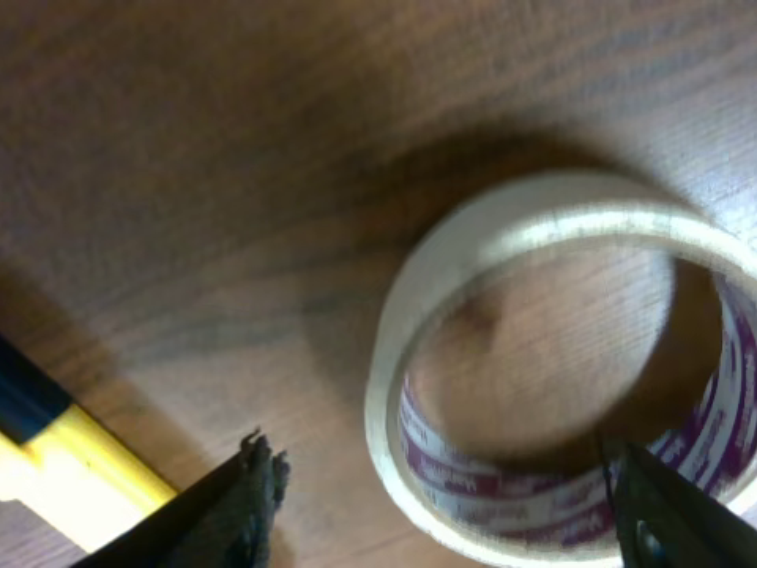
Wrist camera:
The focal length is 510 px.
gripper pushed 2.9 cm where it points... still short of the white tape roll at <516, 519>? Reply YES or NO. NO.
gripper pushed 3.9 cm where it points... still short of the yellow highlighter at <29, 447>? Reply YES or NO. NO.
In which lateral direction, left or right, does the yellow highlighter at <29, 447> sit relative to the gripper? left
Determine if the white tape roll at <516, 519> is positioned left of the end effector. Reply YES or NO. NO.
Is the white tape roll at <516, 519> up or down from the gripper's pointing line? Down.
